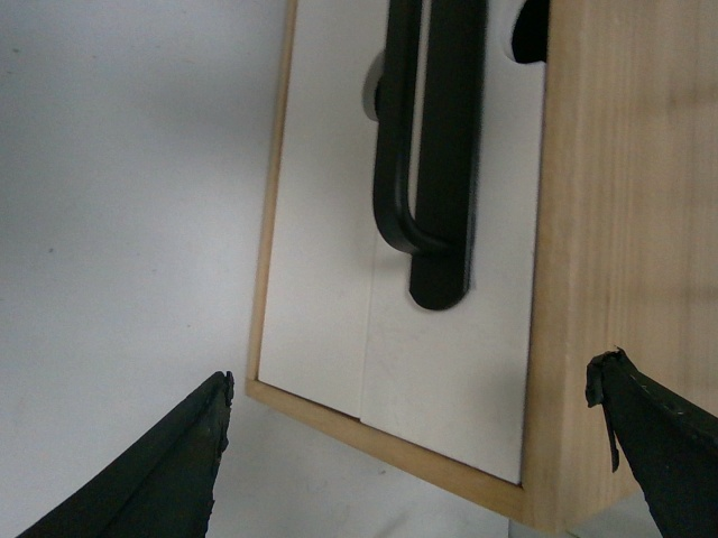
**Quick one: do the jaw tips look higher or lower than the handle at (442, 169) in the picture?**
The jaw tips are lower in the picture.

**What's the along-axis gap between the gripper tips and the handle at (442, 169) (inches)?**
About 3.5 in, forward only.

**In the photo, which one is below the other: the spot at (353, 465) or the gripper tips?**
The spot at (353, 465) appears below the gripper tips in the photo.

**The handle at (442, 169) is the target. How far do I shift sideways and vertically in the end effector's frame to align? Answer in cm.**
It's 2.3 cm right and 2.0 cm up.

